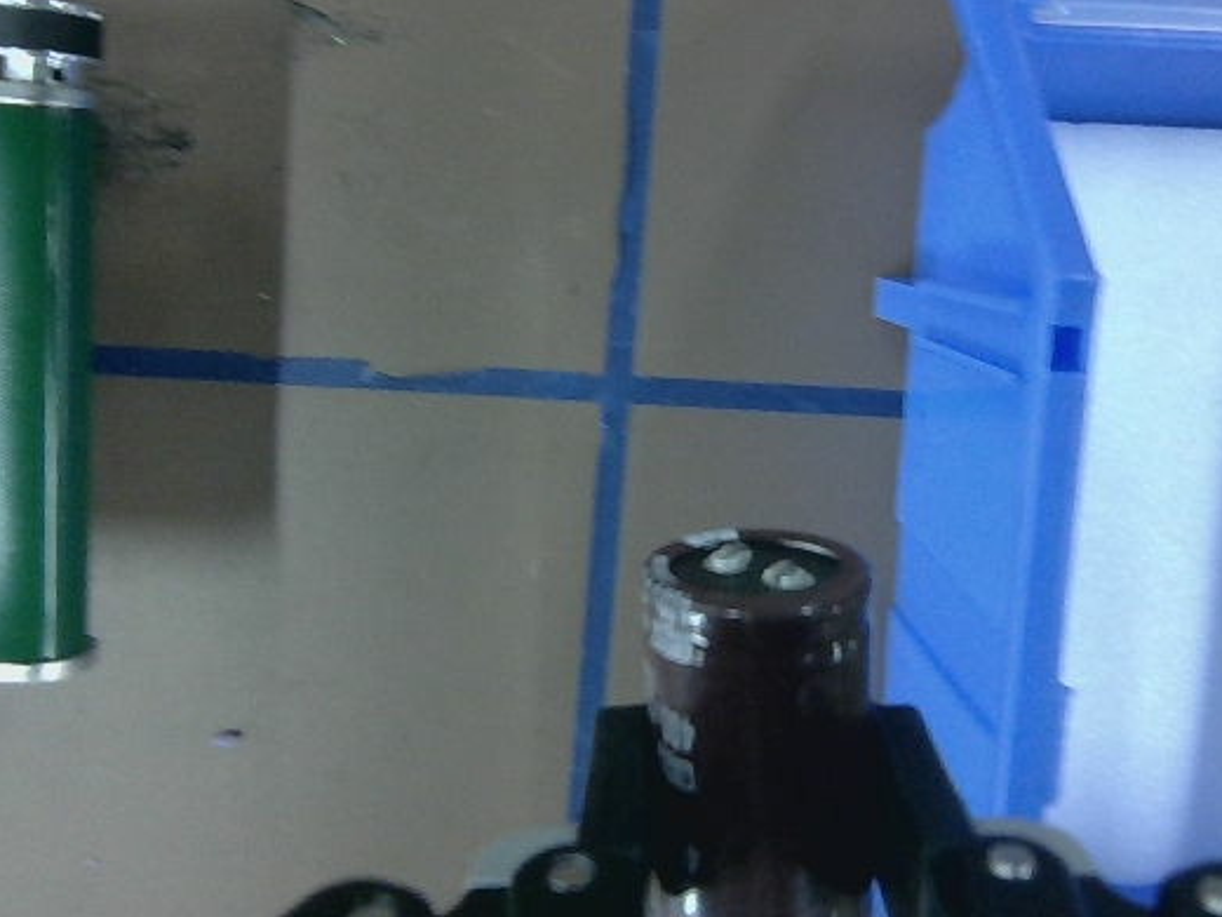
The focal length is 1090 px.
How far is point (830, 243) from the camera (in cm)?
36.7
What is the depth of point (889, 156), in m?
0.365
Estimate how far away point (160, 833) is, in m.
0.376
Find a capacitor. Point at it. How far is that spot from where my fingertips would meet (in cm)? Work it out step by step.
Where the fingertips would meet: at (757, 773), depth ≈ 16.0 cm
Capacitor: at (755, 612), depth ≈ 13.2 cm
Forward = object depth - fingertip depth = 13.2 - 16.0 = -2.8 cm
Right of the fingertips ≈ -0.2 cm
Down from the fingertips ≈ -3.0 cm
Distance = sqrt(forward^2 + right^2 + down^2) = sqrt((-2.8)^2 + (-0.2)^2 + (-3.0)^2) = 4.1 cm
